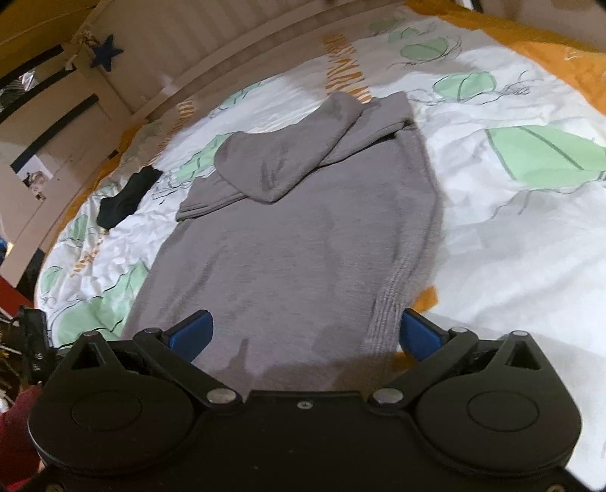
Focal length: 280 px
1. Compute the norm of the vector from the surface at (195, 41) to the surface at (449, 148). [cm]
It comes to 143 centimeters.
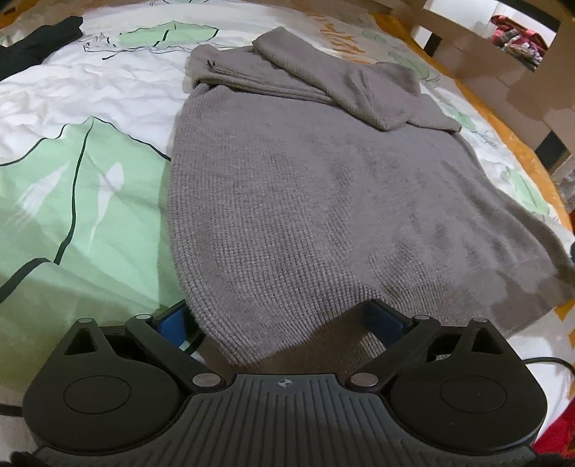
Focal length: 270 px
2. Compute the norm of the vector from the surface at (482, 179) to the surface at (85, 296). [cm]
It comes to 44 centimeters.
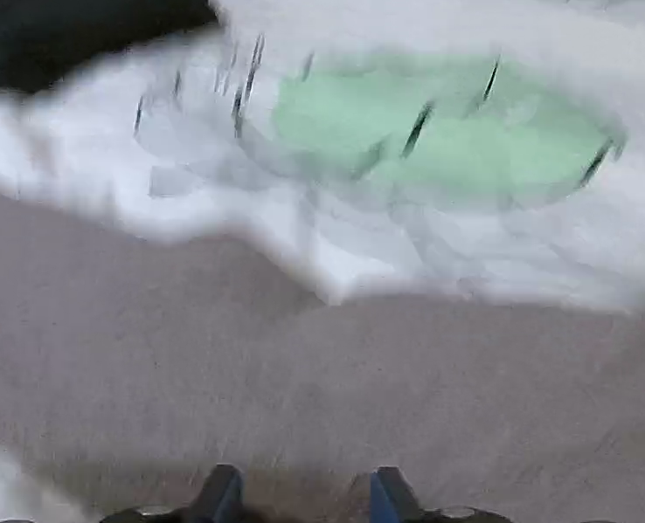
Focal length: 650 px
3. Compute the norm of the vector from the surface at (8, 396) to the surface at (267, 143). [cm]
It comes to 20 centimeters.
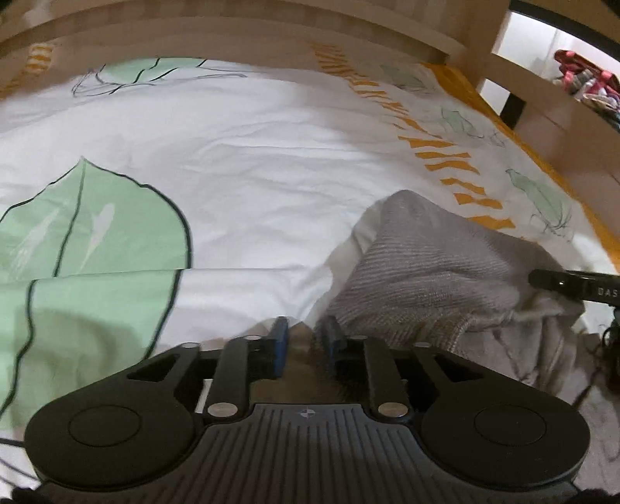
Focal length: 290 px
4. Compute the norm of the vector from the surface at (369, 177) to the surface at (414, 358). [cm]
It comes to 22 centimeters.
